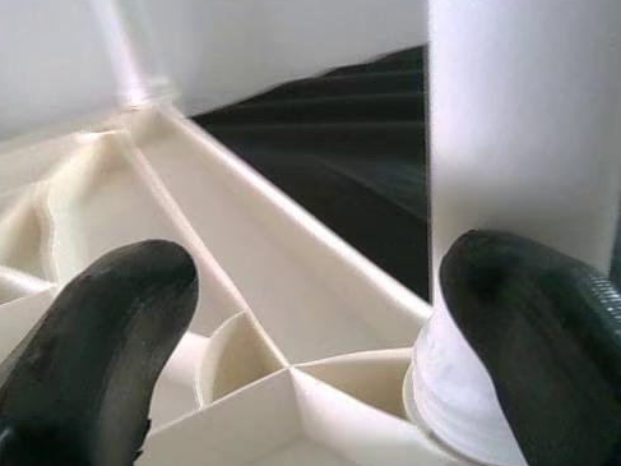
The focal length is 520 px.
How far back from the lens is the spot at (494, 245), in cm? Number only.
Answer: 8.7
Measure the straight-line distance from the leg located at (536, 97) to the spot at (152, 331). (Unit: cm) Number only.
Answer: 7.3
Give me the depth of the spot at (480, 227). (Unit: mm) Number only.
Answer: 97
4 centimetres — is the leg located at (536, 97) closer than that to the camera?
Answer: No
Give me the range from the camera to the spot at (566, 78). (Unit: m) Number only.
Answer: 0.087
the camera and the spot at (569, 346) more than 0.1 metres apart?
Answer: No
